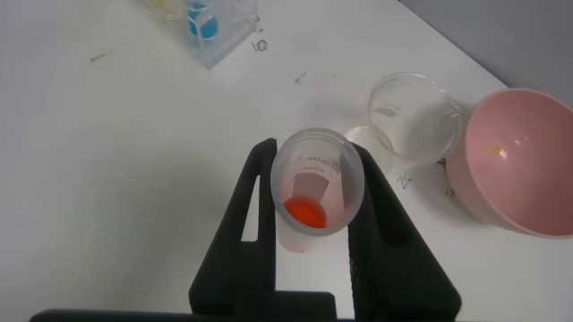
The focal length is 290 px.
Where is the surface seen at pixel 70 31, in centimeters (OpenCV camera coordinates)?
(-24.6, -15.2, 33.0)

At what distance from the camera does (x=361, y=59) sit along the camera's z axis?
369 mm

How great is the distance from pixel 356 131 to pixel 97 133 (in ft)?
0.930

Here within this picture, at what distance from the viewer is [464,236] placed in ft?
1.058

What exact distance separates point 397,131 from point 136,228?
303 millimetres

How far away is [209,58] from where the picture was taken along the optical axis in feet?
1.116

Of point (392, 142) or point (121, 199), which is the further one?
point (392, 142)

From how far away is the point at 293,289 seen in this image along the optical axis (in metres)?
0.294

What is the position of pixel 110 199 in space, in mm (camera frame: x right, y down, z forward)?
(-173, 35, 287)

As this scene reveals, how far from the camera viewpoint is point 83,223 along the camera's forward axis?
27.8cm

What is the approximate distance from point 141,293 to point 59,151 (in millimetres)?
167

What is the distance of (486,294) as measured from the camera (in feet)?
1.011

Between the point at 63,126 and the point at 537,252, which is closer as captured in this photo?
the point at 63,126

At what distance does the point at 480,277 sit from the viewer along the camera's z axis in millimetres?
312

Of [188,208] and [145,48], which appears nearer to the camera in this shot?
[188,208]

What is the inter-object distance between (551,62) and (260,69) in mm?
336

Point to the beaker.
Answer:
[417,116]

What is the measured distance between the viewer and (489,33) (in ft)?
1.155
